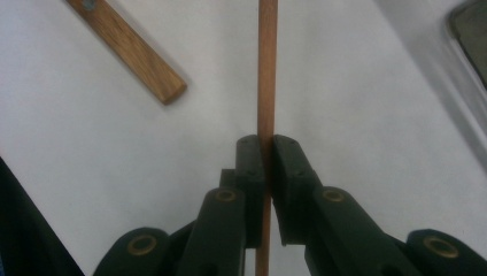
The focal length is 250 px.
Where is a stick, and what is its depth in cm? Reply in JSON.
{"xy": [167, 85], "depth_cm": 12.6}
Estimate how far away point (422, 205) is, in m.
0.142
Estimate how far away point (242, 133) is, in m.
0.138
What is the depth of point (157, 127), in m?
0.136
